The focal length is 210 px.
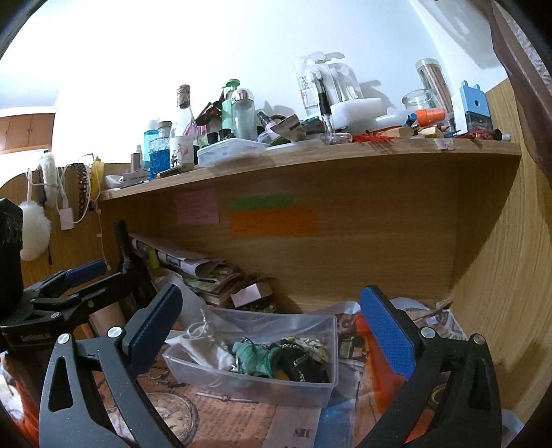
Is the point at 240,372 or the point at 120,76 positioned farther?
the point at 120,76

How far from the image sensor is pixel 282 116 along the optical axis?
36.1 cm

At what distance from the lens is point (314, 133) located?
0.214 m

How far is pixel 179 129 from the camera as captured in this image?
12.04 inches

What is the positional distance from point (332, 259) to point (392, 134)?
0.315 m

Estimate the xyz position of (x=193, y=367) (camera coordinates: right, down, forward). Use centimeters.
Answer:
(-11.3, 20.2, 24.4)

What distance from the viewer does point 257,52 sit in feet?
1.344

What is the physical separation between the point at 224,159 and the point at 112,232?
0.419 m

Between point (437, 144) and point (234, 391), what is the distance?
405mm

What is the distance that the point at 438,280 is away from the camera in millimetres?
354

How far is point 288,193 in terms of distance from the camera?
0.446m

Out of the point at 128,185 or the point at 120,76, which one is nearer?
the point at 128,185

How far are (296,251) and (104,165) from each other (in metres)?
0.513

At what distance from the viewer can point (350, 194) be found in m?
0.400

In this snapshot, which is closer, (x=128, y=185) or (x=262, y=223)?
(x=128, y=185)

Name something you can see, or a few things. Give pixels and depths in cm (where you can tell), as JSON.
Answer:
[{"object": "clear plastic box", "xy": [329, 343]}, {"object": "white cloth", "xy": [204, 351], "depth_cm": 26.6}, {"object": "black patterned fabric", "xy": [305, 365], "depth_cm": 24.2}, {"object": "wooden side panel", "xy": [500, 275]}]

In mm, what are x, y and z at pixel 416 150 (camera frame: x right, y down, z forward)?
(141, -75, 162)

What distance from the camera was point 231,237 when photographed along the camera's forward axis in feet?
1.711
